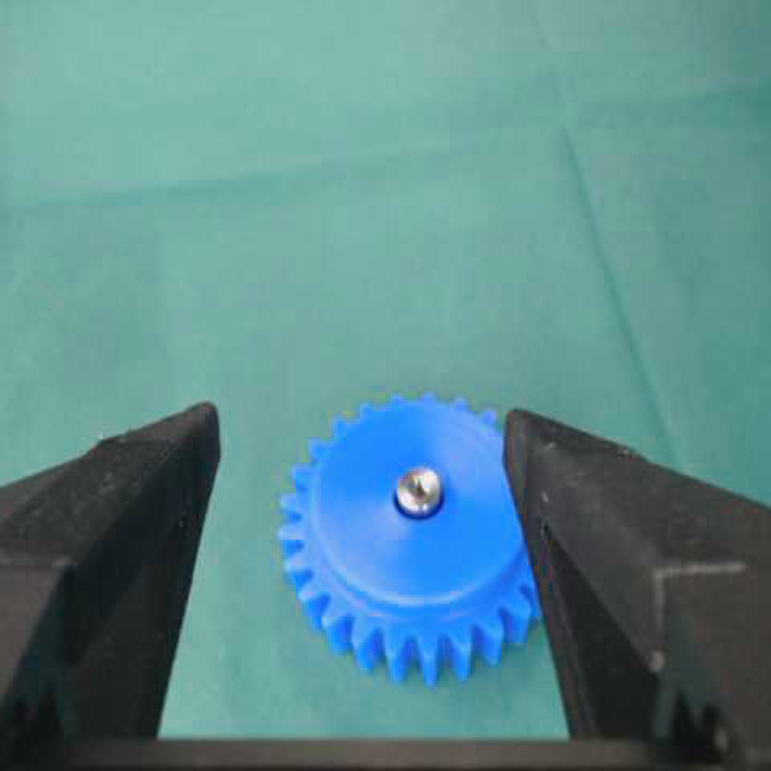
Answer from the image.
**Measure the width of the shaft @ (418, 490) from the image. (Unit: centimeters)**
1.2 cm

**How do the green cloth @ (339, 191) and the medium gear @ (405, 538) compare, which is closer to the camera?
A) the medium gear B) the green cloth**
A) the medium gear

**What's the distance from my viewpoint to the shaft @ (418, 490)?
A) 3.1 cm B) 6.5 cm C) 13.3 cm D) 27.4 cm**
D) 27.4 cm

